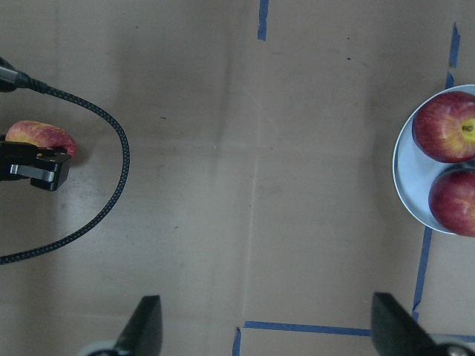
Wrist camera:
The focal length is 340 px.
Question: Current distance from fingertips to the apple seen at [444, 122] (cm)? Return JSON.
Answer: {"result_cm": 31.0}

